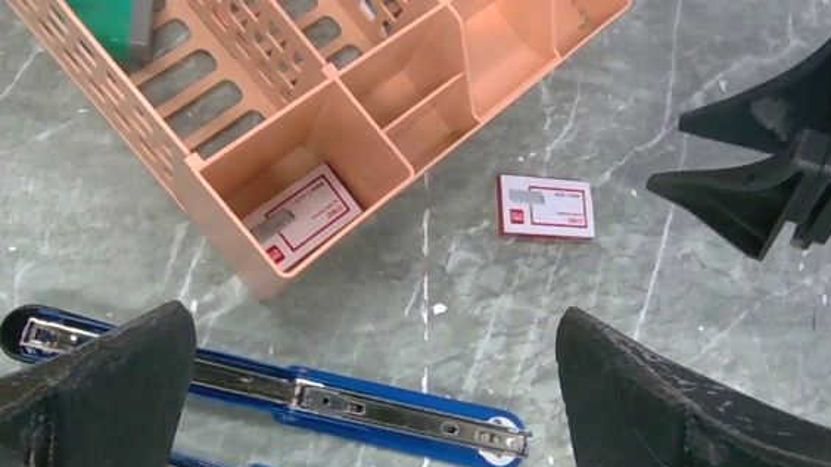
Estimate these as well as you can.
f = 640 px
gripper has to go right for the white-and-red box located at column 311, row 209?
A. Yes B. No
B. No
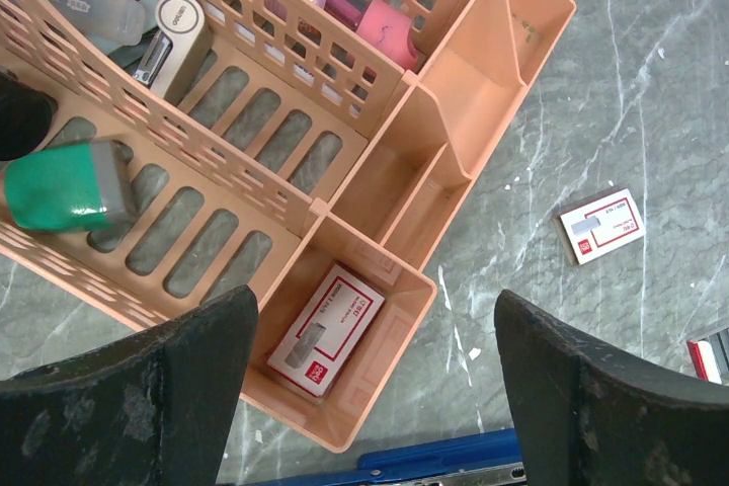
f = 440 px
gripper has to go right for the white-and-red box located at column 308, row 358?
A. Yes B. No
B. No
